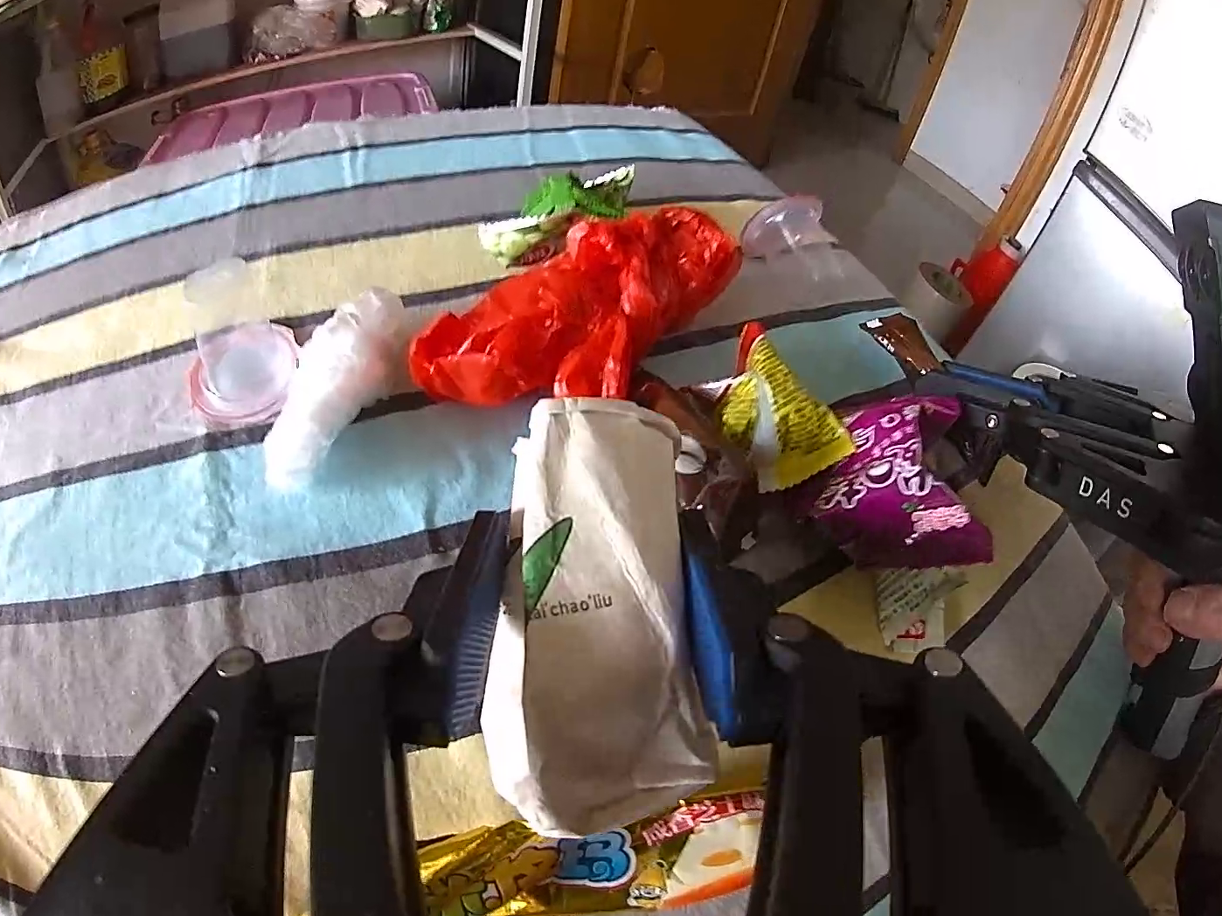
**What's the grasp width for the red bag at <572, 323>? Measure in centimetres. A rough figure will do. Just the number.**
5

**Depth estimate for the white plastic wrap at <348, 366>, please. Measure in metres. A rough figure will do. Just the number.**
0.15

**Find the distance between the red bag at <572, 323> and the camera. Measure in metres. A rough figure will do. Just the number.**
0.16

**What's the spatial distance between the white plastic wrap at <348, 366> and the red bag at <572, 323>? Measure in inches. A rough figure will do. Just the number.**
3

